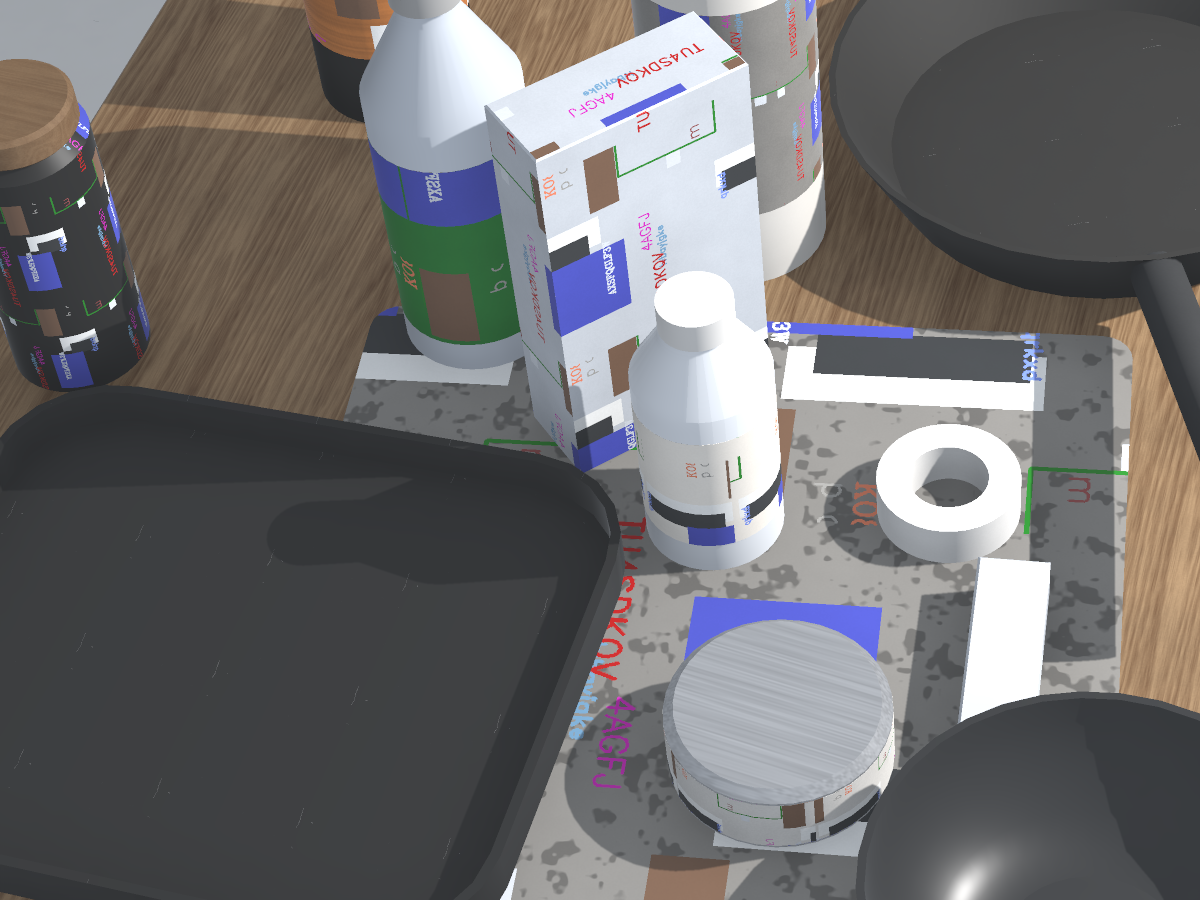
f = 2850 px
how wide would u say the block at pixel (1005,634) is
1.1 inches.

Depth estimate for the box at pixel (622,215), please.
43.1 inches.

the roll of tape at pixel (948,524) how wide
2.2 inches.

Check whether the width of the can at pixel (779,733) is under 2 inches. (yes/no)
No.

